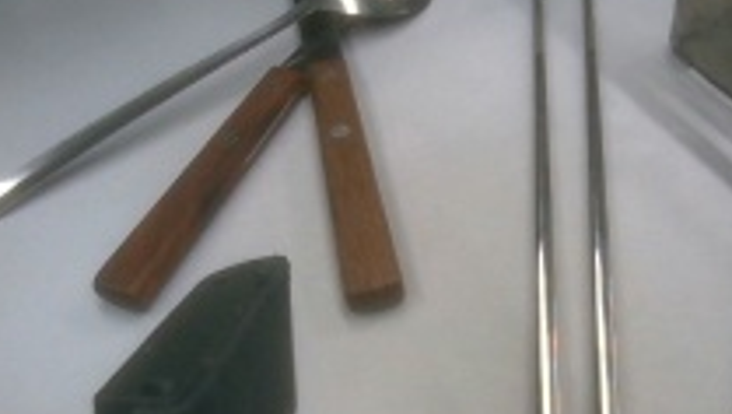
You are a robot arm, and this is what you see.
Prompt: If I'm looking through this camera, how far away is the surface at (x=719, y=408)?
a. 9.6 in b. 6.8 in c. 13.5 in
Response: b. 6.8 in

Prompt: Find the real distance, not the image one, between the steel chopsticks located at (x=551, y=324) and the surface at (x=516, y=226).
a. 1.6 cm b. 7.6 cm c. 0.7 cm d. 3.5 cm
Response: d. 3.5 cm

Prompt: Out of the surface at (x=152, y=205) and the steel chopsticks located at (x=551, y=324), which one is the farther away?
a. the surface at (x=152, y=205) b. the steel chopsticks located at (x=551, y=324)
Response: a. the surface at (x=152, y=205)

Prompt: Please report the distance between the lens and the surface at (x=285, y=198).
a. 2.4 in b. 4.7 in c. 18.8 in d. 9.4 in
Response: d. 9.4 in

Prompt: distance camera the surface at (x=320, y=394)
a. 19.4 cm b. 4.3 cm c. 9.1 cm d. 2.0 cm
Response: a. 19.4 cm

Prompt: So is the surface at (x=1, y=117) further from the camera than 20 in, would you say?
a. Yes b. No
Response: b. No

